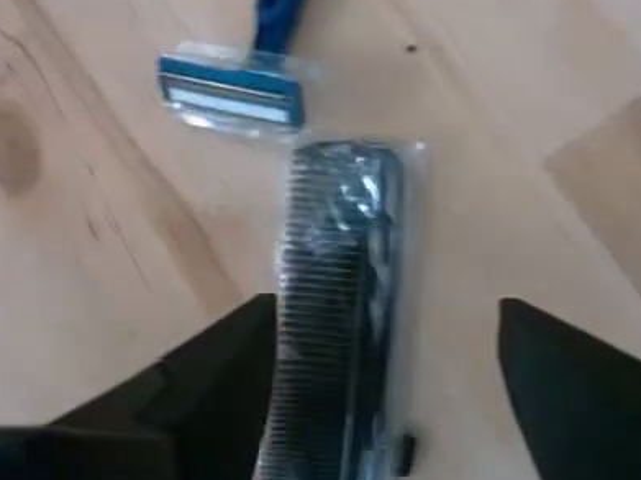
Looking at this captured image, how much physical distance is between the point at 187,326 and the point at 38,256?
45mm

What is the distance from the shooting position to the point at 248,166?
0.140 metres

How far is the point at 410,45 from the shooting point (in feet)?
0.451

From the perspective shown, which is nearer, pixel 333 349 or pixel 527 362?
pixel 527 362

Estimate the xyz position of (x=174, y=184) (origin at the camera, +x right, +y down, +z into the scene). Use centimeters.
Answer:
(-3.8, -1.5, 14.2)

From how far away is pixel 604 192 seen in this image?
0.129 metres

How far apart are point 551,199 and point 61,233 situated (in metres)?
0.128

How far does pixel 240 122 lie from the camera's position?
13.5cm

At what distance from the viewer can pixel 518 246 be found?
0.130 m

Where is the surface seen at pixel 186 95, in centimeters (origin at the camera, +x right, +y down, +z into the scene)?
(-3.3, -3.5, 13.1)

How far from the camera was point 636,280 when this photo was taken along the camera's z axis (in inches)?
4.98

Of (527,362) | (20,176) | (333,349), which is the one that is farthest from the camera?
(20,176)

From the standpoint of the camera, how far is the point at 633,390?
6.5 centimetres

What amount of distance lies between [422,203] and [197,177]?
0.059 m

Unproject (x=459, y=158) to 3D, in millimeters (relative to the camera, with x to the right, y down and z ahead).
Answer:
(36, -21, 134)

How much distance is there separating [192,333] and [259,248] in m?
0.028

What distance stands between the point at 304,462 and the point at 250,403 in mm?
45

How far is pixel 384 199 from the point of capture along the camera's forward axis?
4.93 inches

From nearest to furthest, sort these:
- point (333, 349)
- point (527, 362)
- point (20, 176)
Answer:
point (527, 362)
point (333, 349)
point (20, 176)

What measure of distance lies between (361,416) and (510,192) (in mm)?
66

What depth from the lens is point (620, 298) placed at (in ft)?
0.416

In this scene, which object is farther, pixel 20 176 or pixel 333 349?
pixel 20 176

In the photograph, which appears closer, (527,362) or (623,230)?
(527,362)
